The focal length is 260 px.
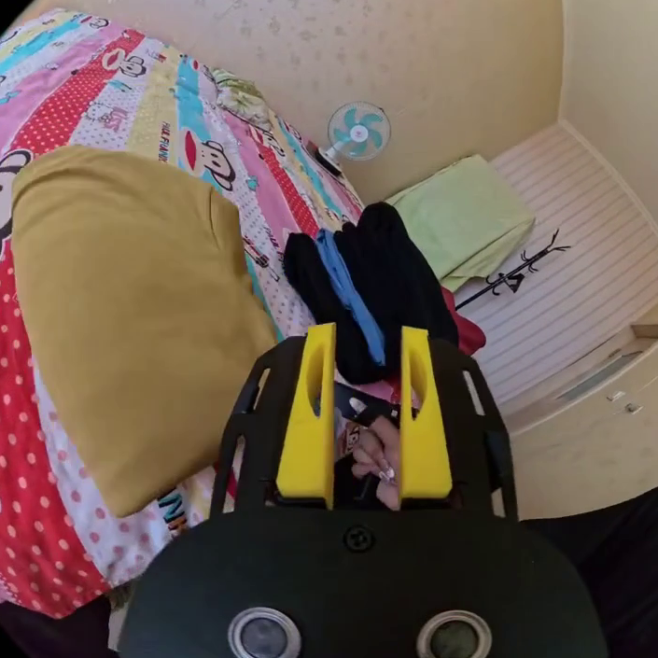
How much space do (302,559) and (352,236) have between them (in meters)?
0.612

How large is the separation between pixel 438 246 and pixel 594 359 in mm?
1894

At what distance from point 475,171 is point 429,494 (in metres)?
2.793

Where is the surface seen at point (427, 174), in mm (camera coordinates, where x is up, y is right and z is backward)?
(1490, 898, -2149)

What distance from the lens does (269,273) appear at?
515 mm

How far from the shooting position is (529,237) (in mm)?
1982

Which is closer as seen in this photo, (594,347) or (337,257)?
(337,257)

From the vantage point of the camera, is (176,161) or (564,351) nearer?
(176,161)

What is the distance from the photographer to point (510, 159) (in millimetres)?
1994

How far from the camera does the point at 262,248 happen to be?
54.9cm

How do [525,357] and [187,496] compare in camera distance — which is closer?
[187,496]

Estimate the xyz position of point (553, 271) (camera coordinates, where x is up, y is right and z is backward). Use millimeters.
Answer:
(579, 2136, -1917)

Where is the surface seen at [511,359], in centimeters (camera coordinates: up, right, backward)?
(-31.5, 183.1, -223.6)

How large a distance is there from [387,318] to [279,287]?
0.745ft

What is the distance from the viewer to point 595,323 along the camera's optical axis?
5.518ft

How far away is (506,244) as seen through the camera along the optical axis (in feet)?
6.268

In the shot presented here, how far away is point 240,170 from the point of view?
65.5 centimetres

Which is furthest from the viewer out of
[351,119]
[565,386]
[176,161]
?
[565,386]

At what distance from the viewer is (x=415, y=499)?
59 mm

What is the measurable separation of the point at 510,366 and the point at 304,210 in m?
2.503

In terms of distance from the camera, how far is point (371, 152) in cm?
141.7

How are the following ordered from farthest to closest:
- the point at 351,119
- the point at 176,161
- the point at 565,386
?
1. the point at 565,386
2. the point at 351,119
3. the point at 176,161

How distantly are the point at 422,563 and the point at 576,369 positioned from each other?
295.6cm
